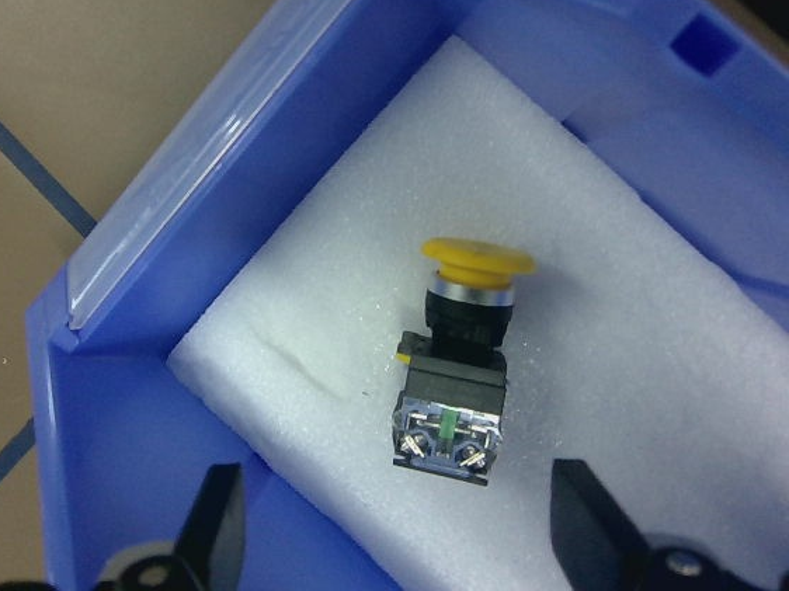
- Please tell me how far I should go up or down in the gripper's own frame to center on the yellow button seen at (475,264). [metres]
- up 0.050 metres
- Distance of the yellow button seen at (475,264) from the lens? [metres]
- 0.202 metres
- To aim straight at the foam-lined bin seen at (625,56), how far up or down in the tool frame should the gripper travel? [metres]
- up 0.102 metres
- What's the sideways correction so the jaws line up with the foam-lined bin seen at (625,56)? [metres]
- right 0.048 metres
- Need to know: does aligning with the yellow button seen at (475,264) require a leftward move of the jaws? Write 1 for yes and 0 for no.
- 0
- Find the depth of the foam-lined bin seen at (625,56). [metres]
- 0.140 metres
